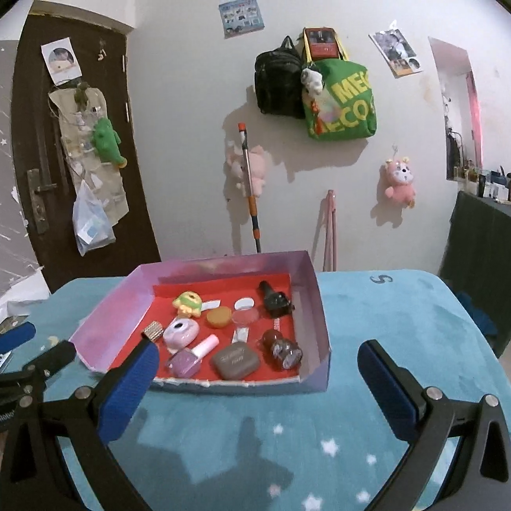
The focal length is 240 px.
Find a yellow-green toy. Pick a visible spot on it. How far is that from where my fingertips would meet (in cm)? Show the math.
Where the fingertips would meet: pixel (259, 339), depth ≈ 12.9 cm
Yellow-green toy: pixel (188, 304), depth ≈ 35.5 cm
Forward = object depth − fingertip depth = 35.5 − 12.9 = 22.6 cm
Right of the fingertips ≈ -10.6 cm
Down from the fingertips ≈ 1.1 cm
Total distance = √(forward² + right² + down²) = √(22.6² + (-10.6)² + 1.1²) = 25.0 cm
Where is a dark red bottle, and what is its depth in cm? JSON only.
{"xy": [280, 347], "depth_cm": 25.7}
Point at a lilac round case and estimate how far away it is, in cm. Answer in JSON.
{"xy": [180, 334], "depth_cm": 30.3}
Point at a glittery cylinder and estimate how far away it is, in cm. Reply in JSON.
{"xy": [152, 330], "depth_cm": 31.8}
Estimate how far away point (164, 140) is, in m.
1.124
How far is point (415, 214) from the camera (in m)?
1.079
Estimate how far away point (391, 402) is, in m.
0.070
